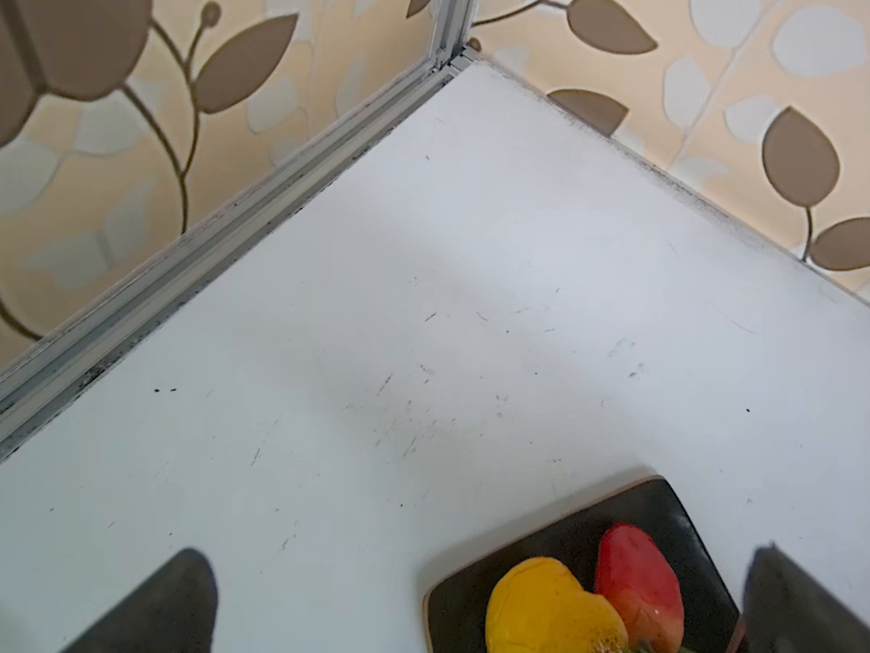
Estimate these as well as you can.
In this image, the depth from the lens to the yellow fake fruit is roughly 27 centimeters.
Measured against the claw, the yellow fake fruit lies right.
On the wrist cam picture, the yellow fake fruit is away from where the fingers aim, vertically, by 18 centimeters down.
